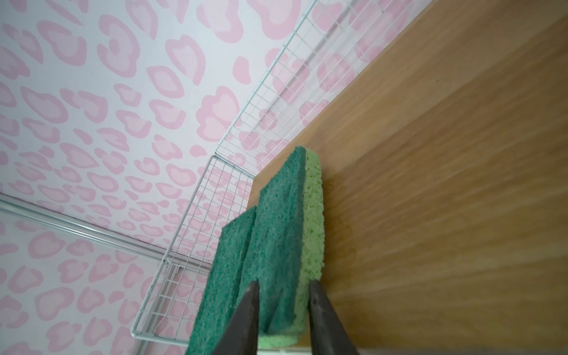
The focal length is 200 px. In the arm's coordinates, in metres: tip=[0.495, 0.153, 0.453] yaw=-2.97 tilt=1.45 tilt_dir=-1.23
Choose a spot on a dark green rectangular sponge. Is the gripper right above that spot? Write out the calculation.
Dark green rectangular sponge: pixel (217, 305)
Where the gripper would land: (280, 292)
Error right in the picture ~ -0.082 m
Error up in the picture ~ 0.020 m (as if seen from straight overhead; perspective puts the point's pixel below the landing spot)
Picture right, in the arm's axes = (cos(yaw), sin(yaw)) = (cos(-2.97), sin(-2.97)) = (-0.985, -0.171)
Picture up, in the arm's axes = (-sin(yaw), cos(yaw)) = (0.171, -0.985)
Move = error right * picture right + error up * picture up = -0.082 * (-0.985, -0.171) + 0.020 * (0.171, -0.985) = (0.084, -0.006) m
Goal = tip + move = (0.495, 0.153) + (0.084, -0.006) = (0.579, 0.147) m
Length of the move = sqrt(0.084**2 + (-0.006)**2) = 0.084 m
Lined up (within 0.02 m)? 0.084 >= 0.02, so no
